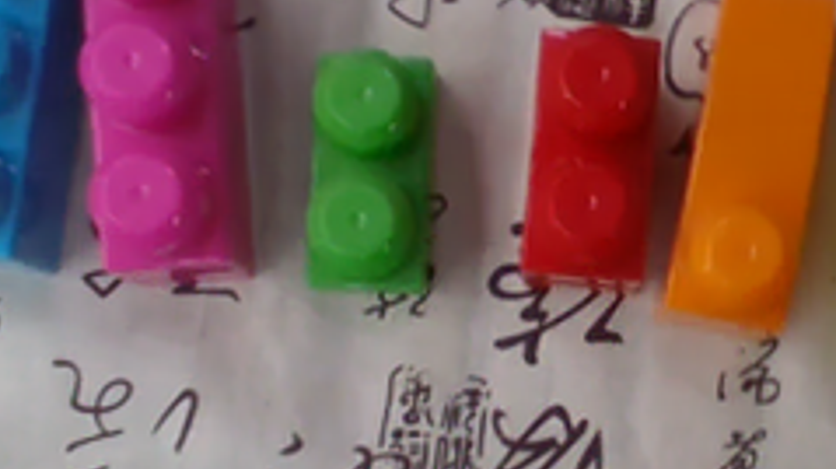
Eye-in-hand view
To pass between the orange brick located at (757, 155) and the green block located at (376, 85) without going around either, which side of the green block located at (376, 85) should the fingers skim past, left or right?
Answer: Right
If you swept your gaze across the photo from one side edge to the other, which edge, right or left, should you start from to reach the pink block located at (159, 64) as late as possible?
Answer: Right
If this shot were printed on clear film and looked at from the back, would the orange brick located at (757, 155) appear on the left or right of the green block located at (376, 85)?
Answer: Left
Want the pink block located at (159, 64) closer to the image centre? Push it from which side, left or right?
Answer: Left
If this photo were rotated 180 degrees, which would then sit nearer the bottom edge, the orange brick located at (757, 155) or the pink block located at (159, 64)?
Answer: The pink block
